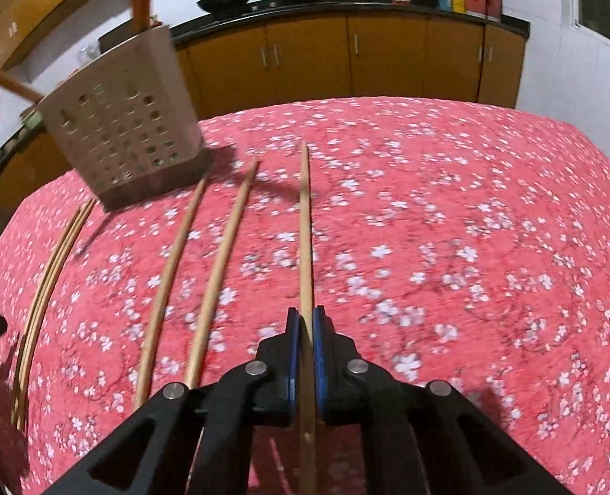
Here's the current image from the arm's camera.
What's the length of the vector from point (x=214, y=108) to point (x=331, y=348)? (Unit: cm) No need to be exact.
Best guess: 141 centimeters.

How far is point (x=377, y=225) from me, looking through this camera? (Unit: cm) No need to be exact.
The camera is 16 centimeters from point (x=377, y=225).

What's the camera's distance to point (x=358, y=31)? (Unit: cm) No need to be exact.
Its depth is about 93 centimeters.

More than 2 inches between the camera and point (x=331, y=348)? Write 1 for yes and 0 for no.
1

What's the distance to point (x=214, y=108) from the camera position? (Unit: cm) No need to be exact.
Roughly 119 centimeters.

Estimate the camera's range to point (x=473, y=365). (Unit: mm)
I'd estimate 102 millimeters.

